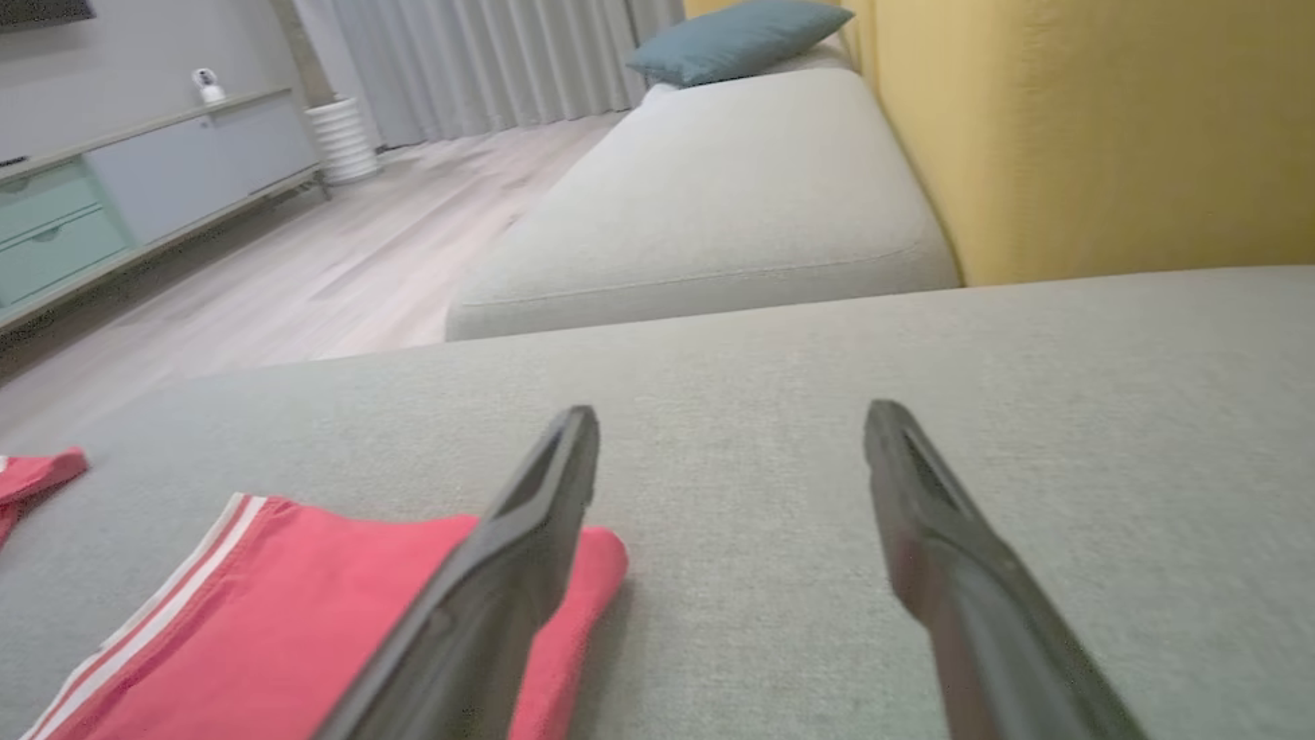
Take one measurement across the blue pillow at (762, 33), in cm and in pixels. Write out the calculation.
Real size: about 54.2 cm
Edges: (641, 72), (841, 8)
Size in pixels = sqrt((841 - 641)^2 + (72 - 8)^2) = 210 px
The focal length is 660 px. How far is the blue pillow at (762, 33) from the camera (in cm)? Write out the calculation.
Depth = focal length * real size / size in pixels = 660 * 54.2 / 210 = 170.3 cm
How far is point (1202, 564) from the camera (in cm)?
24.0
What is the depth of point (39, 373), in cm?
176.6
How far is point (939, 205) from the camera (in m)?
0.756
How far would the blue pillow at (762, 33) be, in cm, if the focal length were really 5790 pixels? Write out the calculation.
Depth = focal length * real size / size in pixels = 5790 * 54.2 / 210 = 1494.4 cm
